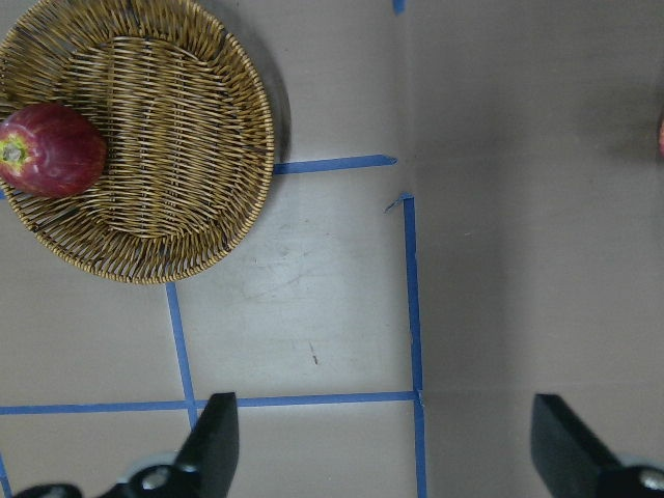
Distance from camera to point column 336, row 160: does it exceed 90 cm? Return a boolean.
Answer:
false
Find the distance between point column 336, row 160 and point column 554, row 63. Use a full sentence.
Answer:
The real-world distance between point column 336, row 160 and point column 554, row 63 is approximately 20 cm.
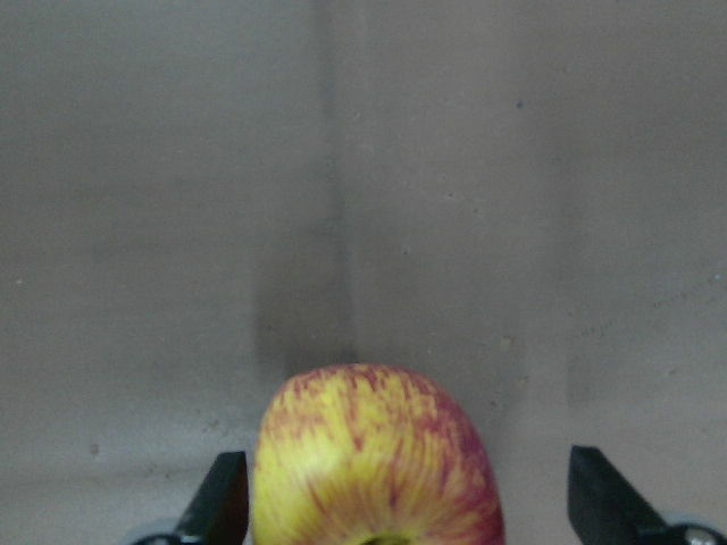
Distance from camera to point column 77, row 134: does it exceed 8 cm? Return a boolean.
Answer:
true
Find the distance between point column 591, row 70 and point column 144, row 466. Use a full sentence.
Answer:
The real-world distance between point column 591, row 70 and point column 144, row 466 is approximately 19 cm.
